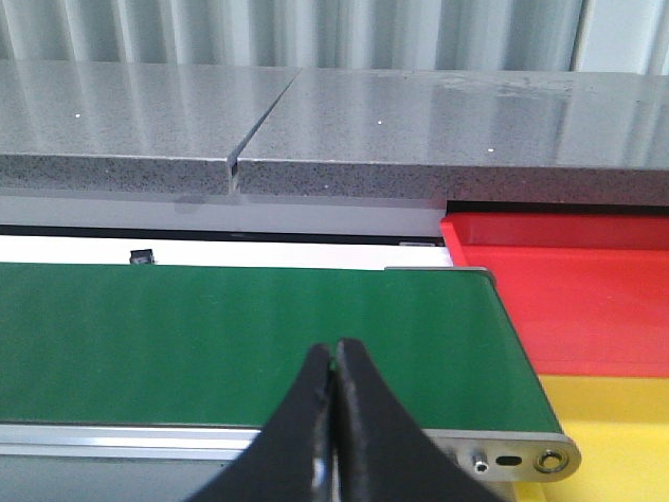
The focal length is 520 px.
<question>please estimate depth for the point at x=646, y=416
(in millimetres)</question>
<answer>337 mm.</answer>
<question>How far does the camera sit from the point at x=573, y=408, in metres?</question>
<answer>0.339 m.</answer>
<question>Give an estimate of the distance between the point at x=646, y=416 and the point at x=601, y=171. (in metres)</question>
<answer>0.251 m.</answer>
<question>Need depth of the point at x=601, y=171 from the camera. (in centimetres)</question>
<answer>50.0 cm.</answer>
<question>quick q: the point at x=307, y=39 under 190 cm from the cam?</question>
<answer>Yep.</answer>
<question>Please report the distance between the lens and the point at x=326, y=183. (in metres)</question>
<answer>0.521 m.</answer>
